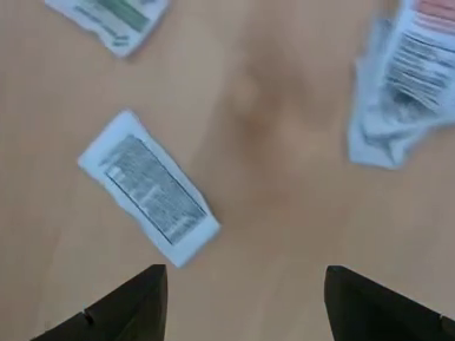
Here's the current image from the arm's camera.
Prompt: How far do I shift left or right to line up with the sachets @ (146, 188)?
Response: I'd say 1.3 in left.

Prompt: Distance from the jaw tips to the sachets @ (146, 188) along the approach axis?
Response: Roughly 2.3 in ahead of the tips.

Prompt: Am I supposed to move up or down in my camera frame to point at the sachets @ (146, 188)?
Response: Up, toward the sachets @ (146, 188).

